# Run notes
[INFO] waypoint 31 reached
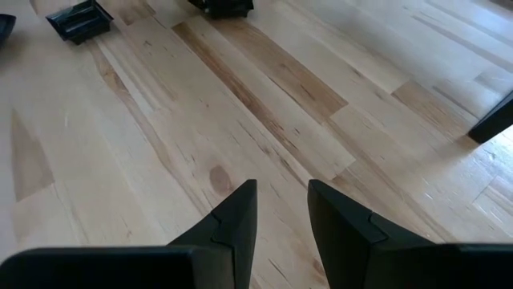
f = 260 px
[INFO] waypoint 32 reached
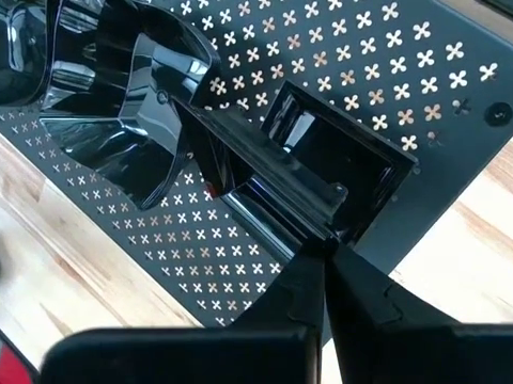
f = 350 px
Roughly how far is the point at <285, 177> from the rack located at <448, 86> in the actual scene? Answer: 3.3 in
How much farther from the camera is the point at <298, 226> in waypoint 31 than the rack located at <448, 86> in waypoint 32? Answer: 2.8 in
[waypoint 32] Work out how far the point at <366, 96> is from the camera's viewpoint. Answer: 6.0 in
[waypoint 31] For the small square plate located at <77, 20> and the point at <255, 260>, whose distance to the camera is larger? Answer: the small square plate located at <77, 20>
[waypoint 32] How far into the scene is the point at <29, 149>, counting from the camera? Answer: 10.7 in
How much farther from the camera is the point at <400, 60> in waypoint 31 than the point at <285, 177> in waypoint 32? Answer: 7.6 in
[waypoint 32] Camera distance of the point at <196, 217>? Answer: 8.2 in
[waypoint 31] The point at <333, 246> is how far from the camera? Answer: 3.1 in
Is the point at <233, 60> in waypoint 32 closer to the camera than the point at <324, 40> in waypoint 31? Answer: yep
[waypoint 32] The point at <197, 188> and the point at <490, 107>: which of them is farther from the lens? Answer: the point at <197, 188>
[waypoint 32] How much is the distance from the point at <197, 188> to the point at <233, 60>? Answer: 2.9 in
